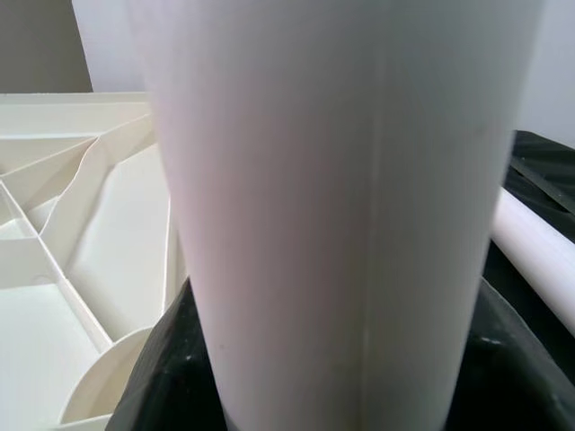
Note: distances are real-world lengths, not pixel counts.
> distance the spot at pixel (542, 133) and the spot at pixel (200, 338)
554 mm
> Please tell me the depth of the spot at pixel (190, 69) as seen from the camera.
47 mm
> How far do you reckon the spot at pixel (445, 267) is from the spot at pixel (223, 215)?
34 mm
> what is distance of the spot at pixel (223, 215) to the camera
53 mm
> Are the camera and the spot at pixel (445, 267) less than 100 mm apart? Write 1 for yes and 0 for no.
1
> Range to the spot at pixel (383, 130)?
45 mm
> Need depth of the spot at pixel (200, 338) from the camera.
61 mm
> Can you tell how far the spot at pixel (362, 148) is from the camera?
45 mm
